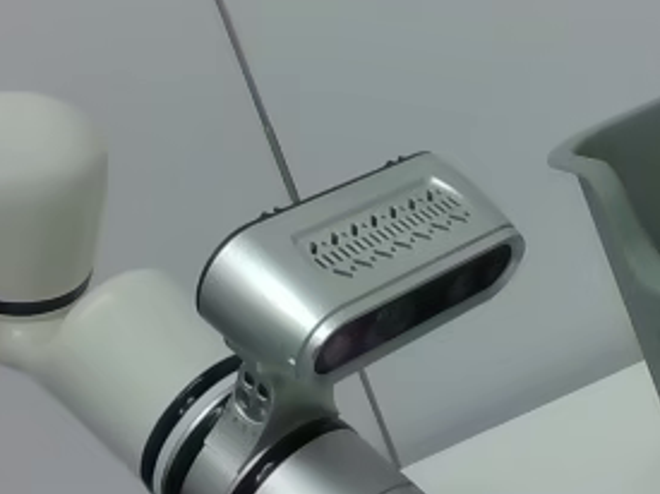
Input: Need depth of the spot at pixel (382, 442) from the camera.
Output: Maybe 81.4 cm.
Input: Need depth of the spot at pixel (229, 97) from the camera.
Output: Maybe 76.7 cm.
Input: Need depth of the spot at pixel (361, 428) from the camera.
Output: Maybe 80.9 cm.
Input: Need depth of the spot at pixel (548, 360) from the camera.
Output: Maybe 83.0 cm.
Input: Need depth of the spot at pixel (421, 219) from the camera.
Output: Maybe 44.1 cm.
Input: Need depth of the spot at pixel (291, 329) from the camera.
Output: Maybe 41.3 cm.
